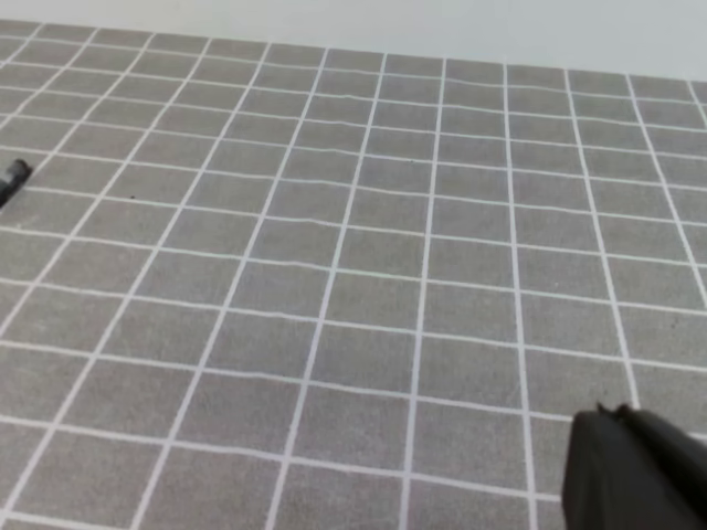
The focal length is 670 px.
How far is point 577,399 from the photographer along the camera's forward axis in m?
0.293

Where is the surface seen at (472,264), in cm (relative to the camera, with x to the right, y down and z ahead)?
(6.8, -1.1, 34.9)

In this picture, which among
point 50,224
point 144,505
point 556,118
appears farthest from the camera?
point 556,118

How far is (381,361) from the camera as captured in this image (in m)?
0.298

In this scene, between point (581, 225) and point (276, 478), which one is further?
point (581, 225)

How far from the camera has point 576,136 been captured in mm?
455

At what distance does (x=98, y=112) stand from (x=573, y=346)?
1.021ft

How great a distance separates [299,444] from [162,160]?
0.203m

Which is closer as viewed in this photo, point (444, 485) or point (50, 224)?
point (444, 485)

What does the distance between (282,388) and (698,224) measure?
0.883 feet

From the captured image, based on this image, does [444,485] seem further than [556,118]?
No

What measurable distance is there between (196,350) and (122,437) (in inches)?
1.93

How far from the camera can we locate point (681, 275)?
358 millimetres

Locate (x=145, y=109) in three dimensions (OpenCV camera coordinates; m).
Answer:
(-0.124, -0.111, 0.427)

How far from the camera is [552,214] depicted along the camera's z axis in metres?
0.386

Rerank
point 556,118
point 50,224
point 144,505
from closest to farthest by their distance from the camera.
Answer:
1. point 144,505
2. point 50,224
3. point 556,118

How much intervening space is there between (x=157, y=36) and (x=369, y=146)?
19.7 centimetres

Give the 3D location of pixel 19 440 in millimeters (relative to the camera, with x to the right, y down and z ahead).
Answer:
(-123, 59, 258)

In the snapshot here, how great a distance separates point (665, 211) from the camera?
39.9cm

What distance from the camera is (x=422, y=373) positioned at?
0.969 feet

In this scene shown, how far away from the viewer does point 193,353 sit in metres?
0.294

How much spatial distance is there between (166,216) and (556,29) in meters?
0.330

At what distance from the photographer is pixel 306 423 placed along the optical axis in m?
0.273
